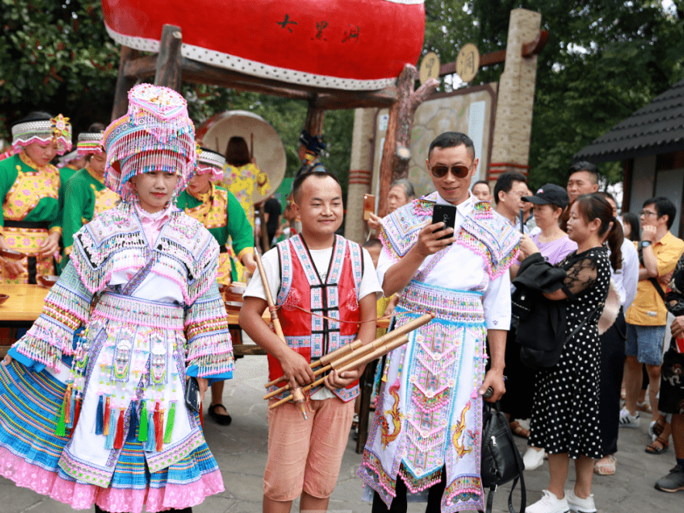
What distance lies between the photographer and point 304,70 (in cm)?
571

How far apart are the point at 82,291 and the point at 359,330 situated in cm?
115

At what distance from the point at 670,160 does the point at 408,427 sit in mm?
7805

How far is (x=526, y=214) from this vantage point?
553 cm

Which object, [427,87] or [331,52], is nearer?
[331,52]

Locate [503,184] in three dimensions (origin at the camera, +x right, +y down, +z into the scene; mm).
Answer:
(1244, -556, 4778)

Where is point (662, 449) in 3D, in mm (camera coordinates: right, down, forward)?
(2601, 1570, 5062)

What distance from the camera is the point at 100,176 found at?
192 inches

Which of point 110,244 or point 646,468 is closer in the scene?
point 110,244

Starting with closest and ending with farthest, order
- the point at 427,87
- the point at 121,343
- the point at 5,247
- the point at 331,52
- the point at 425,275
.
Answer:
the point at 121,343 < the point at 425,275 < the point at 5,247 < the point at 331,52 < the point at 427,87

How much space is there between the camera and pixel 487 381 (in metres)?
2.84

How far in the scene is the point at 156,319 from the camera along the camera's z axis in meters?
2.45

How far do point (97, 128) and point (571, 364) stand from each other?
4.55m

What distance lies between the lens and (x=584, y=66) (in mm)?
14935

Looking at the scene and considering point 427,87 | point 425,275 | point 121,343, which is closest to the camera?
point 121,343

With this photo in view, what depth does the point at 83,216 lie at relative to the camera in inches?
188

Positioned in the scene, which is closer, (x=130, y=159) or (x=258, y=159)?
(x=130, y=159)

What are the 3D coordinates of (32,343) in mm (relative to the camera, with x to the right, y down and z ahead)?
(-1205, 338, 2357)

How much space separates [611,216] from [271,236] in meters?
9.43

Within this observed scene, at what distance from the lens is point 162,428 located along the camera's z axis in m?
2.40

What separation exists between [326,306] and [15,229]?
323 centimetres

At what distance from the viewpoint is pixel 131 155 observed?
95.5 inches

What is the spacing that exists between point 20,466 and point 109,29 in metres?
4.45
